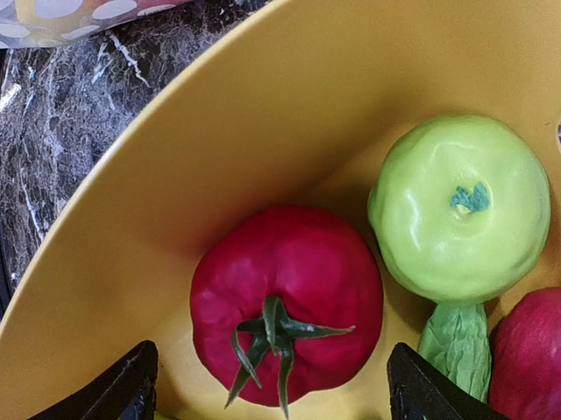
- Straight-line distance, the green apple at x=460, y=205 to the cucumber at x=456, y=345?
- Roughly 6.7 centimeters in a straight line.
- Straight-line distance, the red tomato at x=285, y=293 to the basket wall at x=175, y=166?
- Roughly 5.1 centimeters in a straight line.
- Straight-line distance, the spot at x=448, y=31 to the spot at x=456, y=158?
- Roughly 3.9 centimeters in a straight line.
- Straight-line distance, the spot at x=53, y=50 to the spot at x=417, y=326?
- Roughly 42.0 centimeters in a straight line.
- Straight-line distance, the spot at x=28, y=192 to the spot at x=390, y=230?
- Roughly 31.1 centimeters in a straight line.
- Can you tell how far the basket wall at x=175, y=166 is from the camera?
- It's roughly 6.6 centimeters from the lens.
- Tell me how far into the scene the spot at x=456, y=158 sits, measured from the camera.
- Estimated at 7.9 centimeters.
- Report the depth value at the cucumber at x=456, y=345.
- Depth: 10.2 centimeters.
